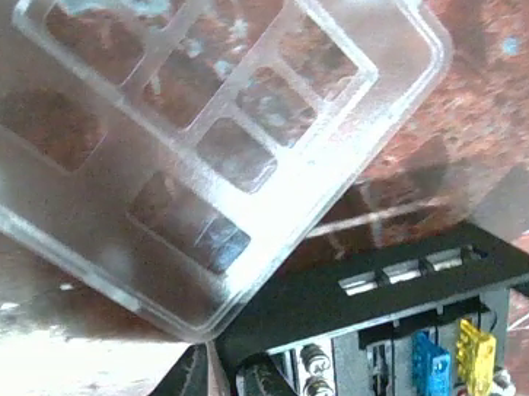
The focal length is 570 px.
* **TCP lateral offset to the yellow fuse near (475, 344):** 6.9 cm right
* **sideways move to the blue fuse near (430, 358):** 5.7 cm right
